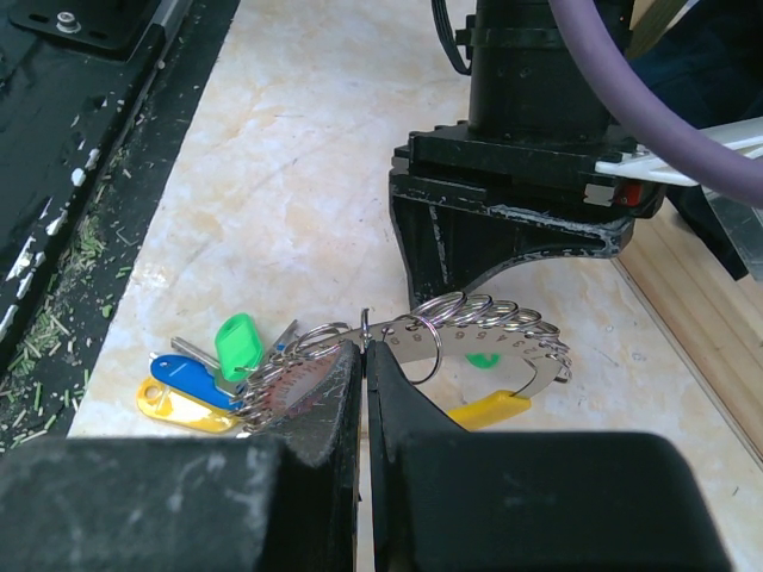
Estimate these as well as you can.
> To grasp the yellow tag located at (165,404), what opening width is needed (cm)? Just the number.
1.4
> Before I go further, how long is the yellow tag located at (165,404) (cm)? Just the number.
4.4
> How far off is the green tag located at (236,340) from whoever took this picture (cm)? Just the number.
21.9
